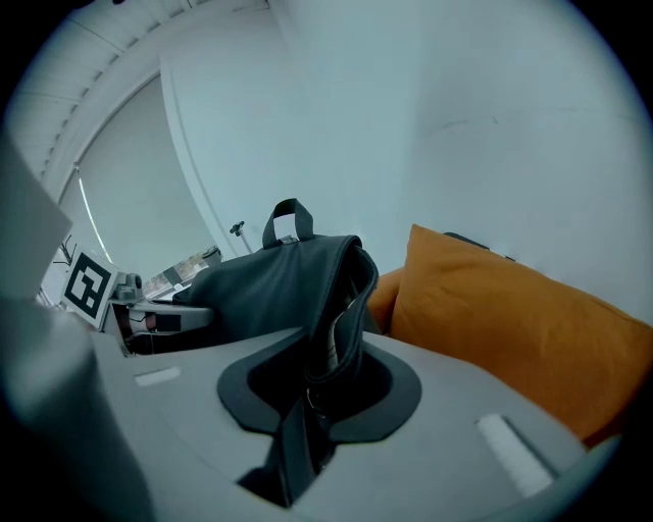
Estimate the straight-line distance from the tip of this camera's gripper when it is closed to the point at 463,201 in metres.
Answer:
0.48

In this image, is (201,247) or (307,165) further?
(201,247)

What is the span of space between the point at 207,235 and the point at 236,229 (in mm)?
627

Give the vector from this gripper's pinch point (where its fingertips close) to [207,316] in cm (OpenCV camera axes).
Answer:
(-13.6, 2.0, 4.8)

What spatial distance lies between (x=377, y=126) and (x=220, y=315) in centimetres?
76.1

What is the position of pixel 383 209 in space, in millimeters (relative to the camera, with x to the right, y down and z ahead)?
(296, -244, 744)

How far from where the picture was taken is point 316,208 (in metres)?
1.21

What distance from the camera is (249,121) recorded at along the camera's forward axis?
0.83 metres

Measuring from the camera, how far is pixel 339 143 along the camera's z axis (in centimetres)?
86.4

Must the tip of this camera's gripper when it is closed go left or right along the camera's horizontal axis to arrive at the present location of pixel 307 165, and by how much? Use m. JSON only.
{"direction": "left", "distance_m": 0.127}

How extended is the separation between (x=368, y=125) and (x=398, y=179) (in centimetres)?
28.1

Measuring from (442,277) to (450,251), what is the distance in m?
0.06

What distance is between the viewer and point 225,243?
3.784 feet

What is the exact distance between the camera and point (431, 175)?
38.9cm

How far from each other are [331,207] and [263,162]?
0.63 m

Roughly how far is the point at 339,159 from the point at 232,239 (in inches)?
40.73

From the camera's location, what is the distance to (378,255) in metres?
1.03

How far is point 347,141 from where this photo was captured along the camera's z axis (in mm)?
761

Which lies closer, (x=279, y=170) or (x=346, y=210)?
(x=279, y=170)

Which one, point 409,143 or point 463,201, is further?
point 409,143

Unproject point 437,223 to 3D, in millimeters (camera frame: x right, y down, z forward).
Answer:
(373, -111, 444)

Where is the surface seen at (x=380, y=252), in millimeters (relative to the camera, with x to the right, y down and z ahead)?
(356, -30, 972)

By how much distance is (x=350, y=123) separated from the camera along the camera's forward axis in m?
0.65

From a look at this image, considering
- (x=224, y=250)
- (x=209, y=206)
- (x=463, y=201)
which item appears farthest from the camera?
(x=224, y=250)

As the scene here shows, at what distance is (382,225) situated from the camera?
820mm

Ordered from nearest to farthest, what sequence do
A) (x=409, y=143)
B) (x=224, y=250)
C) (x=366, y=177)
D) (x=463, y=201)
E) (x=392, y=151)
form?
(x=463, y=201)
(x=409, y=143)
(x=392, y=151)
(x=366, y=177)
(x=224, y=250)
